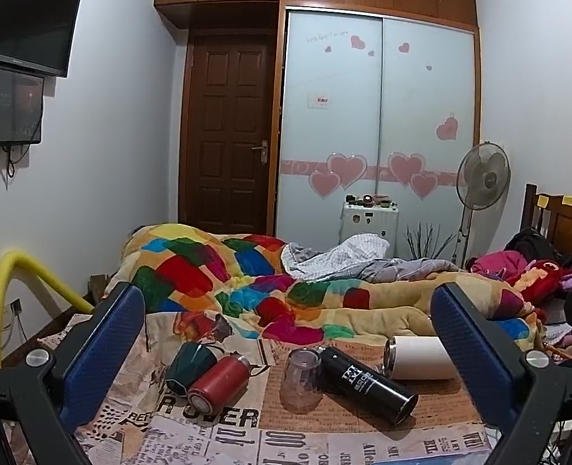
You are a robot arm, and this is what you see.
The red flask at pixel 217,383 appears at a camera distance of 501 mm.
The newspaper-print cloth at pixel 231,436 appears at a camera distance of 449 mm.
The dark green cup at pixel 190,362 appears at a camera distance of 533 mm.
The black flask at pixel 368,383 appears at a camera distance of 499 mm.
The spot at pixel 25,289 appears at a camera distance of 1216 mm.
